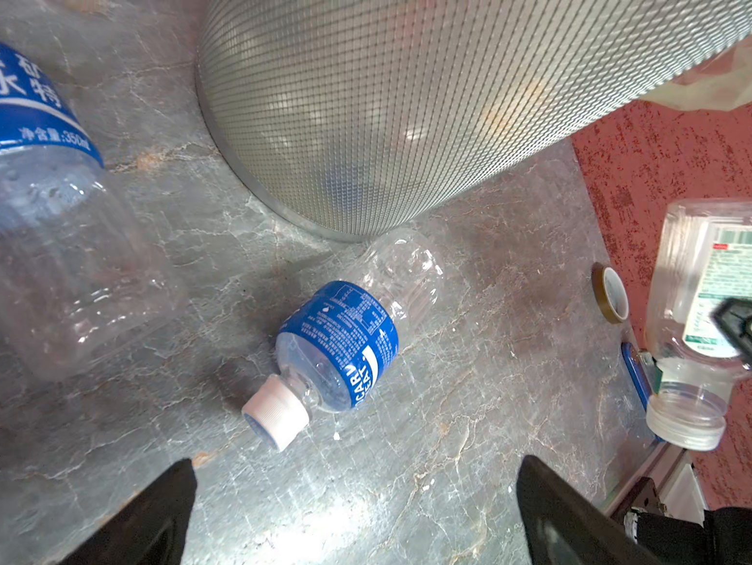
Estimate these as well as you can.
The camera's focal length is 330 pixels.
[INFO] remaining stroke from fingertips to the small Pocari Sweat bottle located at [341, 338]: 8.4 centimetres.
